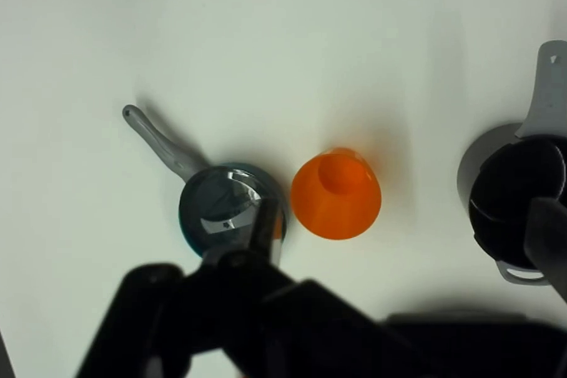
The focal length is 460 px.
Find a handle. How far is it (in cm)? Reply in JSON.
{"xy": [182, 160], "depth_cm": 47.0}
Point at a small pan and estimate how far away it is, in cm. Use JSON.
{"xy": [526, 163], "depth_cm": 37.0}
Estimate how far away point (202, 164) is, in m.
0.49
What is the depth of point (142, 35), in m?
0.47
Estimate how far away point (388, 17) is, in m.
0.43
